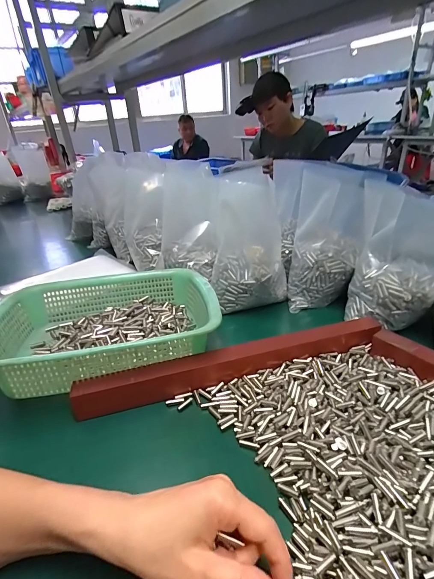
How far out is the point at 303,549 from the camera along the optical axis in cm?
23.5

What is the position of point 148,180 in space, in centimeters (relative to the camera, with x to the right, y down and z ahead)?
(-15.0, -24.1, 69.6)

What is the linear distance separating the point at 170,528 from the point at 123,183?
2.314ft

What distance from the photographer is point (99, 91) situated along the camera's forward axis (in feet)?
4.59

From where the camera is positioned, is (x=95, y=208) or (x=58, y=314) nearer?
(x=58, y=314)

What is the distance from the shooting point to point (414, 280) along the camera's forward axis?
439 mm

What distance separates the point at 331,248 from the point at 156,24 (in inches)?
21.63

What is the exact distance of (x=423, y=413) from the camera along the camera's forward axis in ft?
1.07

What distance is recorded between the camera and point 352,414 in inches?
12.86

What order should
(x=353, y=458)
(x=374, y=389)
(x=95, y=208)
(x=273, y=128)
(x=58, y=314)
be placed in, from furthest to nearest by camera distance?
(x=273, y=128), (x=95, y=208), (x=58, y=314), (x=374, y=389), (x=353, y=458)

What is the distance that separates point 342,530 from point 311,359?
201 millimetres

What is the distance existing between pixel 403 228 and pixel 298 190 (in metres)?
0.19

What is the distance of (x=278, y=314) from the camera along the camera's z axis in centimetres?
56.5

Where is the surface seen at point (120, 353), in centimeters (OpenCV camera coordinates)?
(-11.0, 7.3, 36.1)

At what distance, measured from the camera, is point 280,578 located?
0.20m

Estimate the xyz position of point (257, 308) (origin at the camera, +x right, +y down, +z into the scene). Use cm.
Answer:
(7.2, 3.5, 56.1)

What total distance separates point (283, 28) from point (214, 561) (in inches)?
37.03

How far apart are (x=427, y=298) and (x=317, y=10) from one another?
0.69 metres

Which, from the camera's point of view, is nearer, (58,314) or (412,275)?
(412,275)

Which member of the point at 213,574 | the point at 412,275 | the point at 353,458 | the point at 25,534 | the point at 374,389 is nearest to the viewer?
the point at 213,574

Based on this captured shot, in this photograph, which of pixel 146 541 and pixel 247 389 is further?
pixel 247 389

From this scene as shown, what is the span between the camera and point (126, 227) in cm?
76.2

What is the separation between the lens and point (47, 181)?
150.4 centimetres
